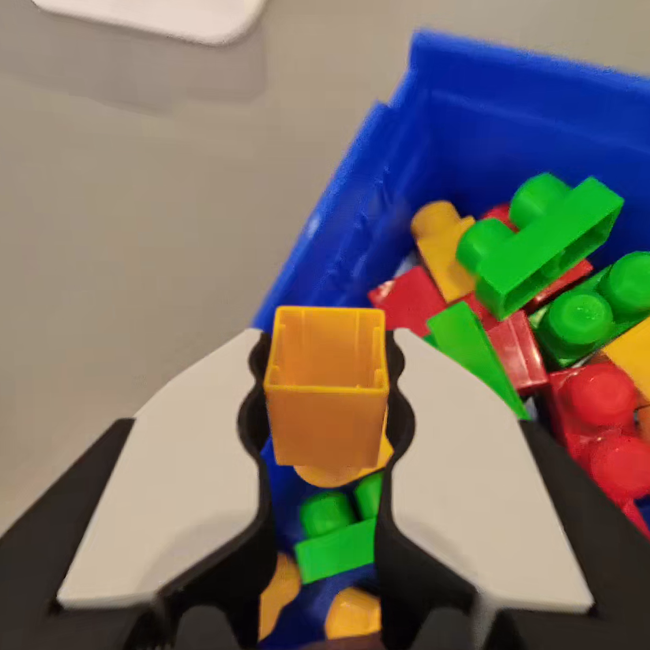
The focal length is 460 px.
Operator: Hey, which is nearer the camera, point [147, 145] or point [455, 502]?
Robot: Should be point [455, 502].
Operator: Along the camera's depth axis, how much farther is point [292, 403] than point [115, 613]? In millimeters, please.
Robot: Point [292, 403] is 63 mm farther back.
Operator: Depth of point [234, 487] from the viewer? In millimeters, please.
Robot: Its depth is about 75 mm.
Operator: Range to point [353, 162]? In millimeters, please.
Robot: About 196 mm from the camera.
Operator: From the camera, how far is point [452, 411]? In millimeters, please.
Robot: That's 94 mm.
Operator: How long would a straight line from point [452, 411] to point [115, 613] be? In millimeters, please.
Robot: 68 mm or so.
